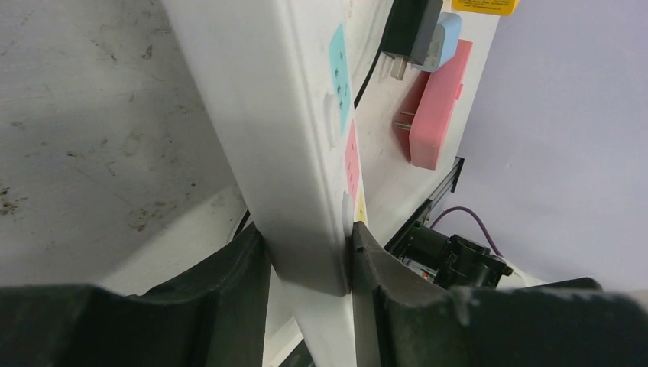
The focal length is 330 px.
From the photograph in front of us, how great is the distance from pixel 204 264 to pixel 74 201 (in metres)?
0.056

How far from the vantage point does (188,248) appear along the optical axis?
162mm

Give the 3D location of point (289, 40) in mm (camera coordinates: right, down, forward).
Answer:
(-7, -31, 70)

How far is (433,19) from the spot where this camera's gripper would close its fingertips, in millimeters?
192

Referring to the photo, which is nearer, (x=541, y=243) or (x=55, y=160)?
(x=55, y=160)

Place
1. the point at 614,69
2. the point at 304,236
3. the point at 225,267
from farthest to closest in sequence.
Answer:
the point at 614,69 > the point at 304,236 > the point at 225,267

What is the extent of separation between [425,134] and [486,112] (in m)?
0.482

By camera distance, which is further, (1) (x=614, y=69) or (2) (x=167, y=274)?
(1) (x=614, y=69)

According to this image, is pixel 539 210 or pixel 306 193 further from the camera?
pixel 539 210

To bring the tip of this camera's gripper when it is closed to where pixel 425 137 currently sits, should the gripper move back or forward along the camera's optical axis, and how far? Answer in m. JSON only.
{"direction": "forward", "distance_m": 0.159}

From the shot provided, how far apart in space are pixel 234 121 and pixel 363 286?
0.055 m

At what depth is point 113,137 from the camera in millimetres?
113

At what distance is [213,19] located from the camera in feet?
0.227

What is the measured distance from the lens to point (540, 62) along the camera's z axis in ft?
2.002

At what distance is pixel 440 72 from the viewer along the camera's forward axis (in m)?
0.327

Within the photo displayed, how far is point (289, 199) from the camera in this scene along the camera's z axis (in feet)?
0.333

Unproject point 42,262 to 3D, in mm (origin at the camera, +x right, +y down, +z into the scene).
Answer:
(-94, 25, 109)

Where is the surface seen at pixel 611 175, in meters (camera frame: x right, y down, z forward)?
(0.545, -0.023, 0.614)

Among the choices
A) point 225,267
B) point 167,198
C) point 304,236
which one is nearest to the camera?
point 225,267

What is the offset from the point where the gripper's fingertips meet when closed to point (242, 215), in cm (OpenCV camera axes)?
(-4.0, -0.1, 3.8)

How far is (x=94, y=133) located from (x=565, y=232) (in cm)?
84.8

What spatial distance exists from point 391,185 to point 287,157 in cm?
32.6

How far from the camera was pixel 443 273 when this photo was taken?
0.511m

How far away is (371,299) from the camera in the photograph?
0.242 ft

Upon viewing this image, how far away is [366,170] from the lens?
0.315 metres

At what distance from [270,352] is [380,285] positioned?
0.819ft

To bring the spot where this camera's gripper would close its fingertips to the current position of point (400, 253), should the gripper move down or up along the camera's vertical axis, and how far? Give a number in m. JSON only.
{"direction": "down", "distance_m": 0.090}
